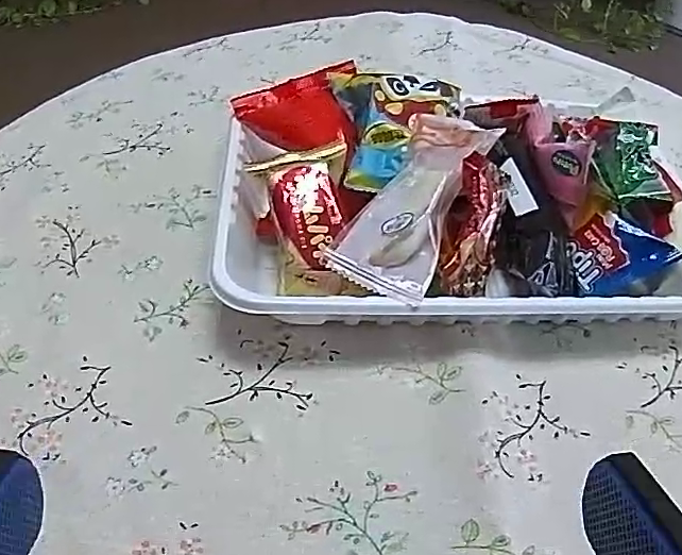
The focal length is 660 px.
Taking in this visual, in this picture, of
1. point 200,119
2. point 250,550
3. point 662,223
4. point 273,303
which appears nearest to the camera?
point 250,550

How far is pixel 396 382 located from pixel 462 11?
1762mm

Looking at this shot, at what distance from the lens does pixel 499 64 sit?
48.9cm

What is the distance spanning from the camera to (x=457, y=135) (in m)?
0.30

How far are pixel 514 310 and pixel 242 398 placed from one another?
116 mm

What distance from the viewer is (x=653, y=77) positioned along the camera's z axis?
161.9 centimetres

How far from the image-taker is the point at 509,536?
0.22 meters

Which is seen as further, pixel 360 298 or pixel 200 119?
pixel 200 119

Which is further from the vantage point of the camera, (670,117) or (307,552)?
(670,117)

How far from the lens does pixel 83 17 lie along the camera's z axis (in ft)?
5.55

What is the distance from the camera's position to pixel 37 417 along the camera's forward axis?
0.794ft

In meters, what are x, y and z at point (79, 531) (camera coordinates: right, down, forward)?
(-0.093, 0.091, 0.209)

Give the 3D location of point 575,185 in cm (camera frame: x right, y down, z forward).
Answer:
(11.2, -4.4, 29.9)

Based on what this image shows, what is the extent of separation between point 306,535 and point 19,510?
5.40 inches

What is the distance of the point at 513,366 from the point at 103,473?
17.3cm

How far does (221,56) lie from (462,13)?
4.912 ft

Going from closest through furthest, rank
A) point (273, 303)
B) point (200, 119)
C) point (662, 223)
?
1. point (273, 303)
2. point (662, 223)
3. point (200, 119)

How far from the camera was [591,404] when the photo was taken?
0.26 metres

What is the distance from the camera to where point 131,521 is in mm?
214

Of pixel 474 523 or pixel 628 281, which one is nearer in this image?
pixel 474 523

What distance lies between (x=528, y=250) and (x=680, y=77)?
1.73m

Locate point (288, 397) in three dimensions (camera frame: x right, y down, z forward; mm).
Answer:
(-21, 47, 257)

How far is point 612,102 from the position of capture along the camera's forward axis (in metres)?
0.46
